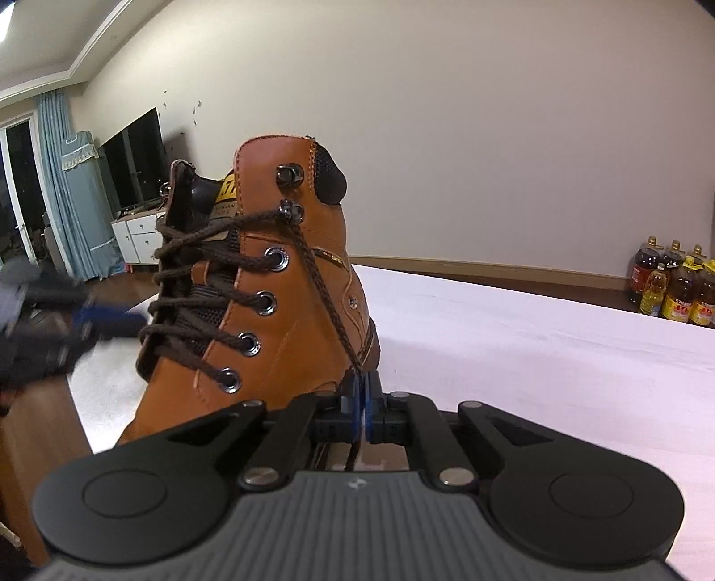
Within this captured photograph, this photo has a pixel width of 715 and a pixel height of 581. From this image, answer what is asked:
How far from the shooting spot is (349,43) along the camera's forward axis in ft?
4.58

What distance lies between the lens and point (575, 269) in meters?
1.51

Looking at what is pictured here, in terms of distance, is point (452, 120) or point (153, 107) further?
point (153, 107)

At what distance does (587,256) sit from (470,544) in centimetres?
186.9

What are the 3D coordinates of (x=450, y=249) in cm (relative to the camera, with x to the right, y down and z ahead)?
(52.1, -28.2, 179.8)

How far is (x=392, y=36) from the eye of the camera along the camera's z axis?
4.268ft

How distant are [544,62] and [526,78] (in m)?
0.14

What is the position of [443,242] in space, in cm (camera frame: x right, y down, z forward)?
(48.5, -31.9, 179.6)

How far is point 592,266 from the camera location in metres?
1.45

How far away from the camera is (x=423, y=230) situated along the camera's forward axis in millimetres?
1811

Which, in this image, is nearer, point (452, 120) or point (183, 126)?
point (452, 120)

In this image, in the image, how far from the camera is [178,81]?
188.4 centimetres

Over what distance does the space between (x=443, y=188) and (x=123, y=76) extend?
123.28 inches

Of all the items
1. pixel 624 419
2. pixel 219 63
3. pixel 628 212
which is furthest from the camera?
pixel 219 63

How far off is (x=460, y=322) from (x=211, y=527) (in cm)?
29.8

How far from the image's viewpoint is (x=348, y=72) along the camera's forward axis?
1495mm

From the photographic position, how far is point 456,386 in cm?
24.1

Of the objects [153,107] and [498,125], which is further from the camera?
[153,107]

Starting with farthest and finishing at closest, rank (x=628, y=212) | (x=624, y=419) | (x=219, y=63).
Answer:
(x=219, y=63)
(x=628, y=212)
(x=624, y=419)

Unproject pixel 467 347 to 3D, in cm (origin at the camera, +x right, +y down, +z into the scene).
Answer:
(9.7, 4.1, 28.0)

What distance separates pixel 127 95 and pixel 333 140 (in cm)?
230.8

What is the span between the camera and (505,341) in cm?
27.4

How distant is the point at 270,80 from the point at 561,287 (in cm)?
205.8
